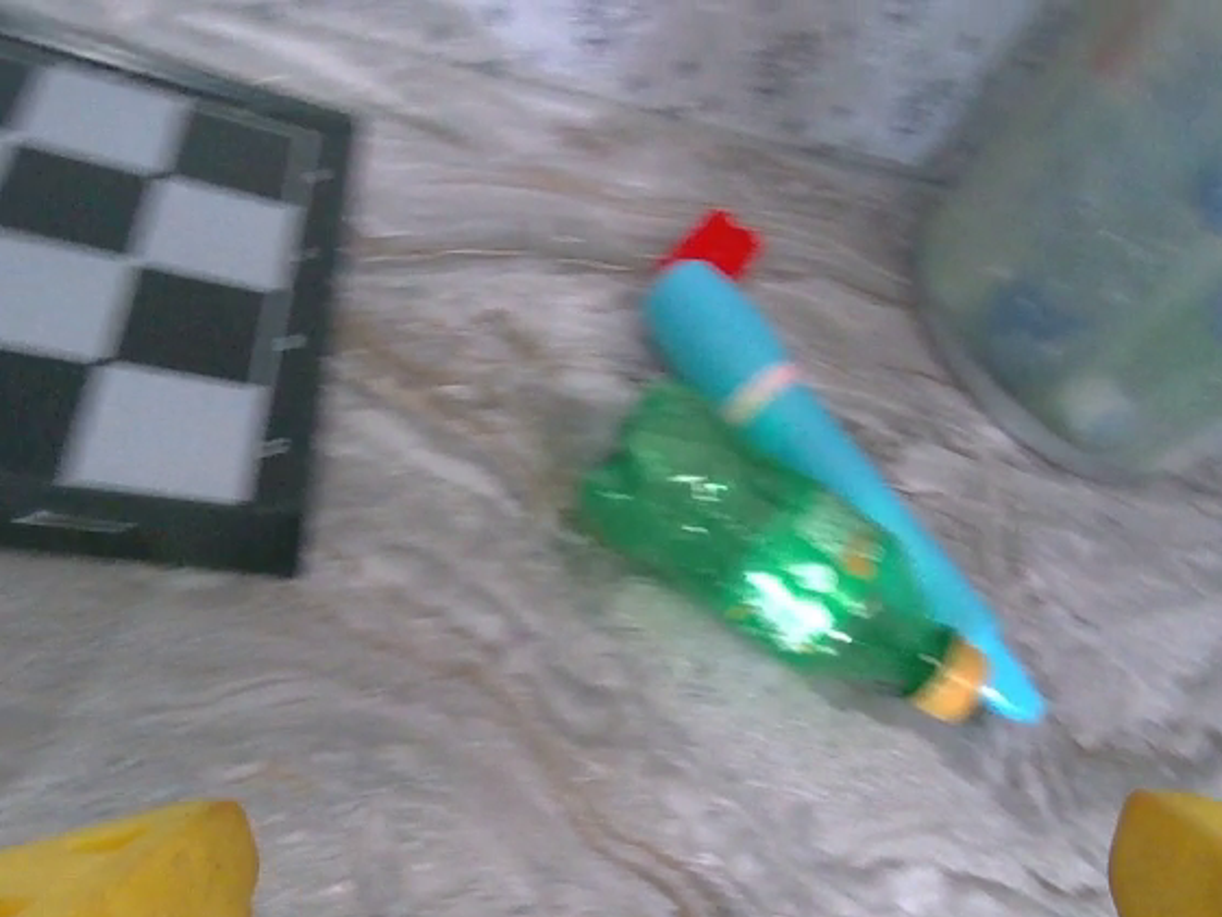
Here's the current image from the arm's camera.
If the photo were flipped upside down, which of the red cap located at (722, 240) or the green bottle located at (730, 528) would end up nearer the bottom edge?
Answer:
the red cap
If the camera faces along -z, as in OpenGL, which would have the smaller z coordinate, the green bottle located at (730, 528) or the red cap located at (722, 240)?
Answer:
the red cap
